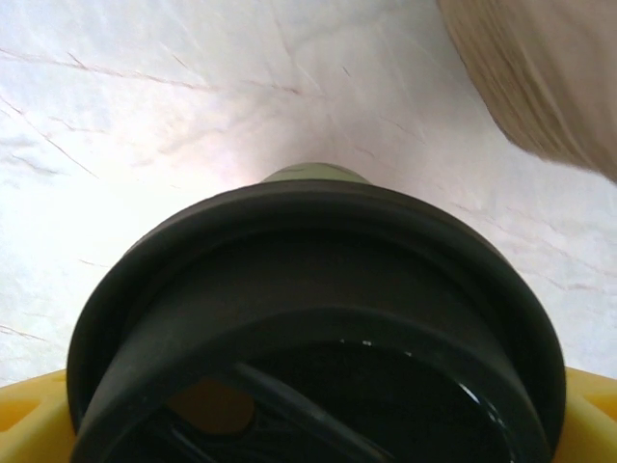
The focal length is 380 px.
Point [150, 120] appears at a camera distance of 17 cm.
Point [45, 361] appears at a camera distance of 23 cm.
Point [370, 93] appears at a camera distance of 17 cm.
Point [598, 52] appears at a camera distance of 7 cm.
Point [604, 166] appears at a camera distance of 8 cm.
Point [185, 156] appears at a camera distance of 18 cm.
